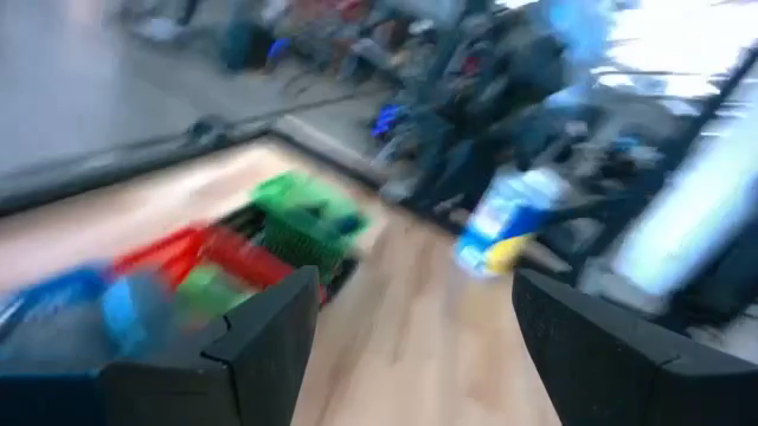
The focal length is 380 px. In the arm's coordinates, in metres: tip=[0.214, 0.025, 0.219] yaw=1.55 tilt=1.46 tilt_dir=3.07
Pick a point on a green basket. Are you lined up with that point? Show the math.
Green basket: pixel (290, 224)
Going straight down, the gripper lands: below the picture
Error right in the picture ≈ -0.049 m
Error up in the picture ≈ 0.343 m
Picture right, in the arm's axes = (cos(yaw), sin(yaw)) = (cos(1.55), sin(1.55)) = (0.021, 1.000)
Picture up, in the arm's axes = (-sin(yaw), cos(yaw)) = (-1.000, 0.021)
Move = error right * picture right + error up * picture up = -0.049 * (0.021, 1.000) + 0.343 * (-1.000, 0.021) = (-0.344, -0.042) m
Goal = tip + move = (0.214, 0.025) + (-0.344, -0.042) = (-0.130, -0.017) m
Length of the move = sqrt((-0.344)^2 + (-0.042)^2) = 0.347 m
Lined up (within 0.02 m)? 0.347 >= 0.02, so no
